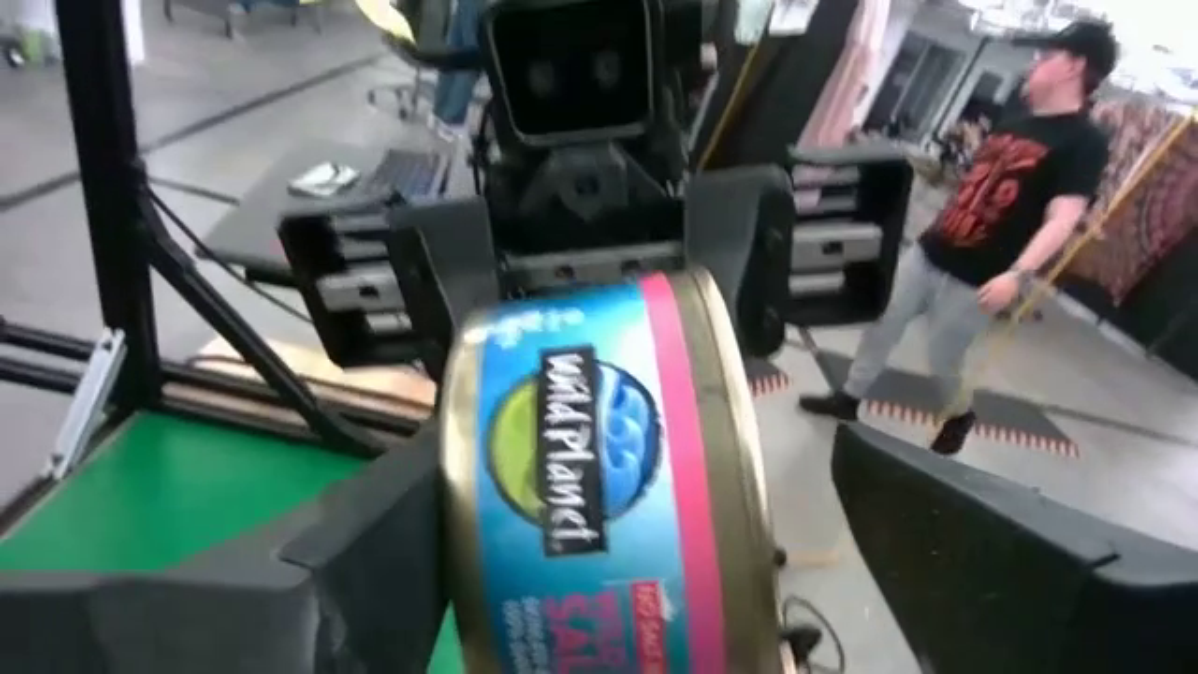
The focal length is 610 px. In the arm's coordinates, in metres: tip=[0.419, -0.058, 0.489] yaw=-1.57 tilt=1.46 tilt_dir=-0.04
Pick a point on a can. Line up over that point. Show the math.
Can: pixel (583, 467)
Spot straight below the gripper: (665, 443)
Error right in the picture ≈ -0.017 m
Error up in the picture ≈ -0.021 m
Picture right, in the arm's axes = (cos(yaw), sin(yaw)) = (cos(-1.57), sin(-1.57)) = (0.001, -1.000)
Picture up, in the arm's axes = (-sin(yaw), cos(yaw)) = (1.000, 0.001)
Move = error right · picture right + error up · picture up = -0.017 · (0.001, -1.000) + (-0.021) · (1.000, 0.001) = (-0.021, 0.017) m
Goal = tip + move = (0.419, -0.058) + (-0.021, 0.017) = (0.398, -0.041) m
Distance to move = √((-0.021)² + 0.017²) = 0.027 m
Lined up before the move (within 0.02 m)? 0.027 ≥ 0.02, so no
